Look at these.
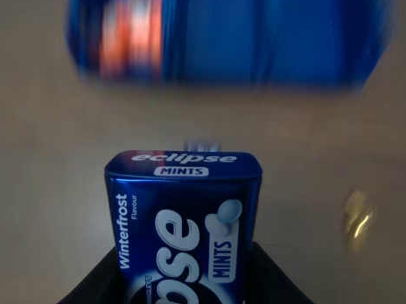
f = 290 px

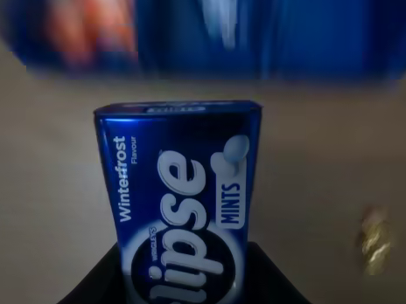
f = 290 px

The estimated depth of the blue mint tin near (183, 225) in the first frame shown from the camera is 5.9 centimetres.
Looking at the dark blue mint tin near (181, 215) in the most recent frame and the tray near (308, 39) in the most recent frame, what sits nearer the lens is the dark blue mint tin.
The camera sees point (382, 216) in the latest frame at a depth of 25.5 centimetres.
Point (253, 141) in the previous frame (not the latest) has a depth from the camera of 31.5 centimetres.
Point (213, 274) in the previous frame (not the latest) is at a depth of 6.2 centimetres.
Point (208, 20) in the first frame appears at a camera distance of 31.4 centimetres.
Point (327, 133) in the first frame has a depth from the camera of 31.5 centimetres.
